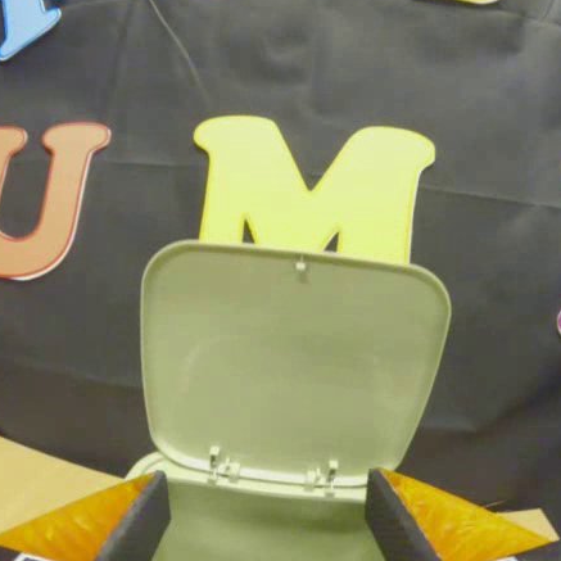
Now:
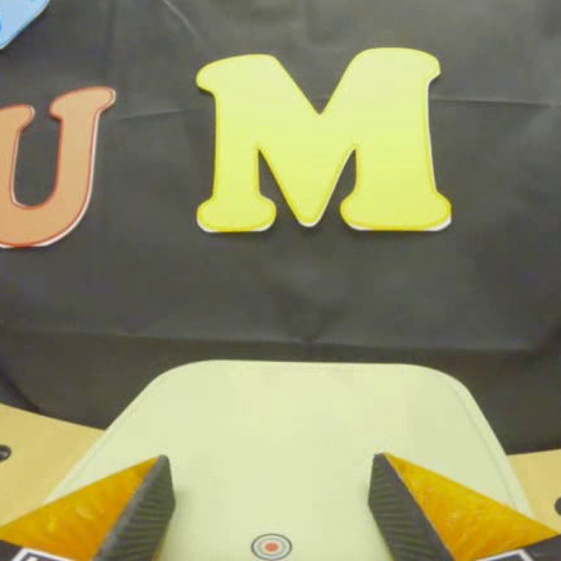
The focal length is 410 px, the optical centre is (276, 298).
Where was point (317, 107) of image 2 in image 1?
[308, 183]
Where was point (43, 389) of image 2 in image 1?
[5, 412]
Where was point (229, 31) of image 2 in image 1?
[234, 85]
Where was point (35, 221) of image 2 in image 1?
[15, 254]
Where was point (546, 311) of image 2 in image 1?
[492, 397]
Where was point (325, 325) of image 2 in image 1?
hidden
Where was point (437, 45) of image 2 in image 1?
[437, 128]
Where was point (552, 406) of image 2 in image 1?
[485, 479]
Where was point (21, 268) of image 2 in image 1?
out of view
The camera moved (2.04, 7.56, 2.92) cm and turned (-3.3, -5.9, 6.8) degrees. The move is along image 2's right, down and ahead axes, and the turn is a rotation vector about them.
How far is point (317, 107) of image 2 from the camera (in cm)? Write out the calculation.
In image 1: (308, 183)
Lens distortion: too large to triangulate
Estimated depth ≈ 50.0 cm
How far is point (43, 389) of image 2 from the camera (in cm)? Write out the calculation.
In image 1: (5, 412)
Lens distortion: too large to triangulate
Estimated depth ≈ 66.6 cm
